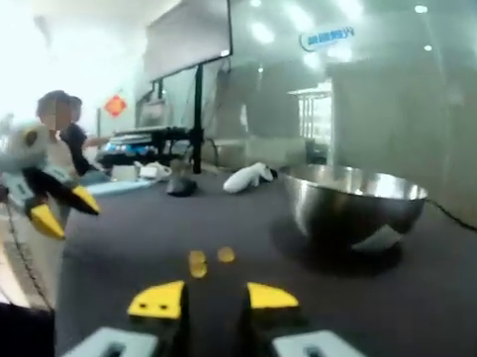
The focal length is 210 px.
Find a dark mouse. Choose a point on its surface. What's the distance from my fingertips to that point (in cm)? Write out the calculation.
Where the fingertips would meet: at (232, 273), depth ≈ 12.8 cm
Dark mouse: at (179, 186), depth ≈ 45.5 cm
Forward = object depth - fingertip depth = 45.5 - 12.8 = 32.7 cm
Right of the fingertips ≈ -8.9 cm
Down from the fingertips ≈ -6.1 cm
Total distance = √(forward² + right² + down²) = √(32.7² + (-8.9)² + (-6.1)²) = 34.4 cm
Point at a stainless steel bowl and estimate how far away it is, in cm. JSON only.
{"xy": [359, 211], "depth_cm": 14.2}
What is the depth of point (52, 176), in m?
0.216
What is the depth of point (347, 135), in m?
0.572
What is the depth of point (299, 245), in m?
0.242
